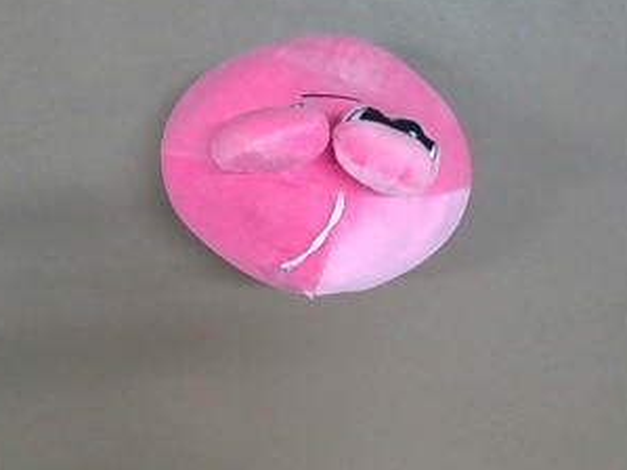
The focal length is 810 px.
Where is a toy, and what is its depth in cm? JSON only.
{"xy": [317, 164], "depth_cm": 42.4}
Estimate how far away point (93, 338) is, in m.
0.598
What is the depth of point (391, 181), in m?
0.401
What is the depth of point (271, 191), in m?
0.436
